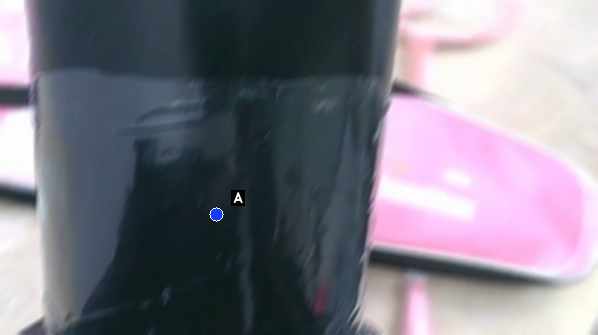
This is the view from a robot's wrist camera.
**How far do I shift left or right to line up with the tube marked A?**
right 0.5 cm

